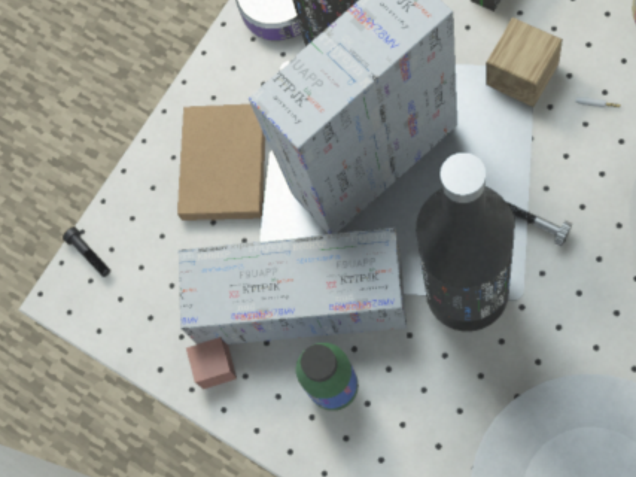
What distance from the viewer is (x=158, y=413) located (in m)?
2.001

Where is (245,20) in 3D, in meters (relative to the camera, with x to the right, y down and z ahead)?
(-0.074, -0.221, 1.162)

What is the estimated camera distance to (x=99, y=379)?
80.12 inches

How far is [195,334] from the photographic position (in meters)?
1.038

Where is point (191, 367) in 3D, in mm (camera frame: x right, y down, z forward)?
(-117, 119, 1045)

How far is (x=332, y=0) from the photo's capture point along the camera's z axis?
1006 millimetres

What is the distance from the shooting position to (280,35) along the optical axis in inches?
45.73

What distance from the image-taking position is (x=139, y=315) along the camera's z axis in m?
1.104

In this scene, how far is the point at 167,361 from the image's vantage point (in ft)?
3.563

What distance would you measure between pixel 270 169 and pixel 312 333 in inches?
6.99

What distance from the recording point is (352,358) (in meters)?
1.063

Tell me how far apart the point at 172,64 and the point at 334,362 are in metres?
1.367

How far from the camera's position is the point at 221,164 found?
1.120 meters

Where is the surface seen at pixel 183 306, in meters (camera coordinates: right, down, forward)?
(-0.121, 0.061, 1.021)
